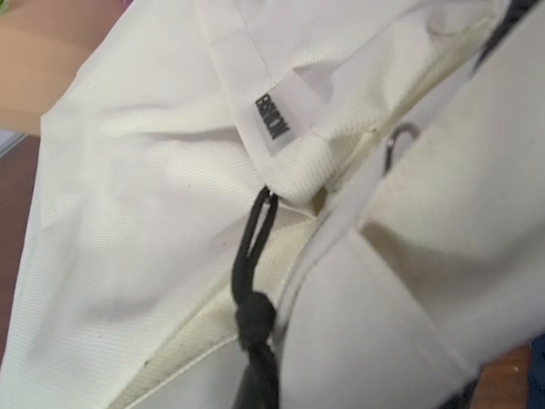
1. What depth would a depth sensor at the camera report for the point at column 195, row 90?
about 21.6 centimeters
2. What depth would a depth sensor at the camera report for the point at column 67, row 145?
about 27.7 centimeters
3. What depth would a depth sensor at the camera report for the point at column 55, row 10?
about 36.1 centimeters
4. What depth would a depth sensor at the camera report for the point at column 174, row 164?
about 19.5 centimeters
